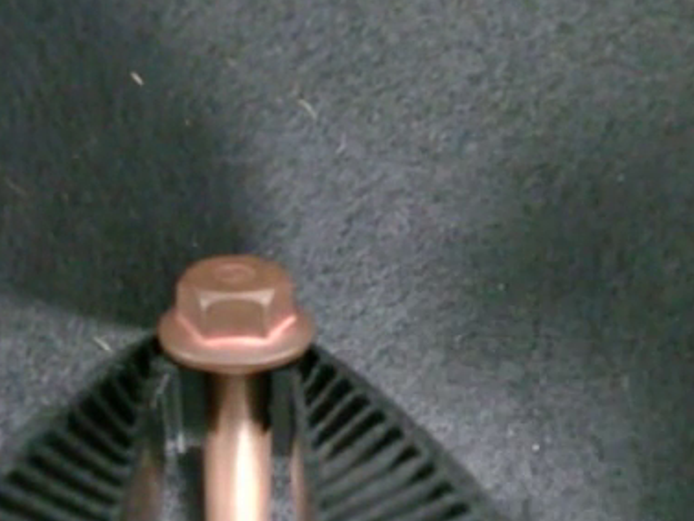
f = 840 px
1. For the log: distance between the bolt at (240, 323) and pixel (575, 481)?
They're about 2.6 in apart.
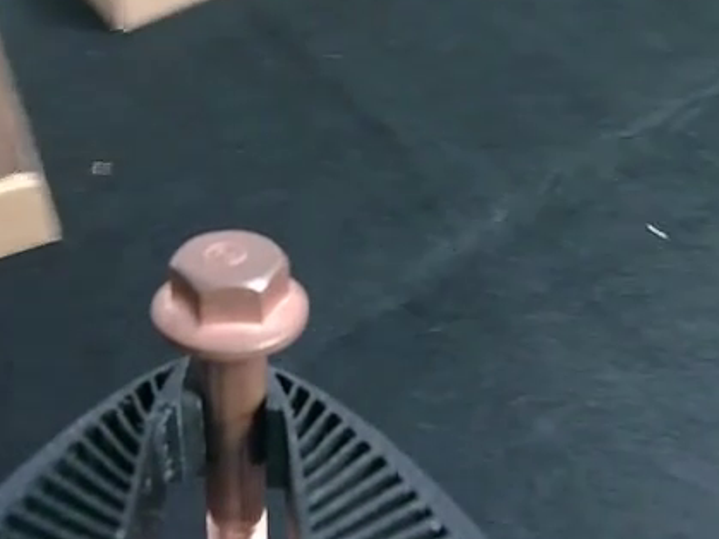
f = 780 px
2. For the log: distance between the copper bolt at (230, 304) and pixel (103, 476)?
They're about 1.1 in apart.
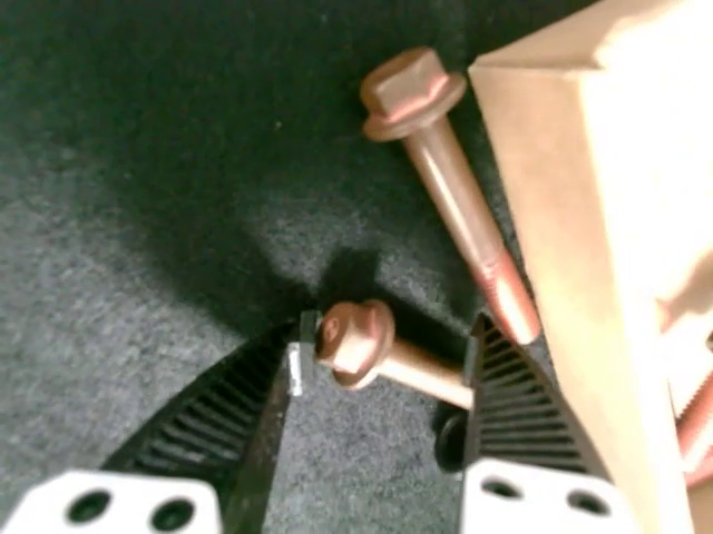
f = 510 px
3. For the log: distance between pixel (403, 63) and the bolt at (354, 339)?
They're about 2.1 in apart.
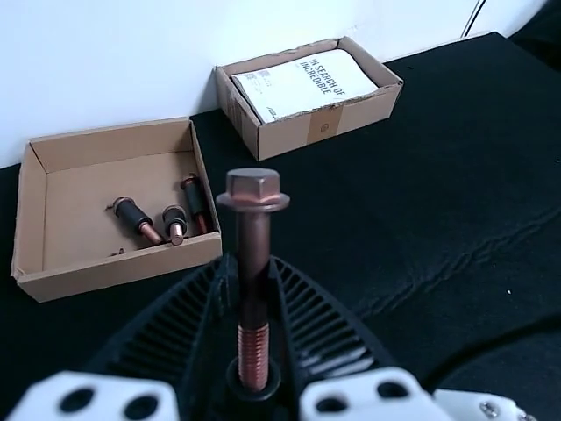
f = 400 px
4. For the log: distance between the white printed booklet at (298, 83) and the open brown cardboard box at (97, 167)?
They're about 8.7 in apart.
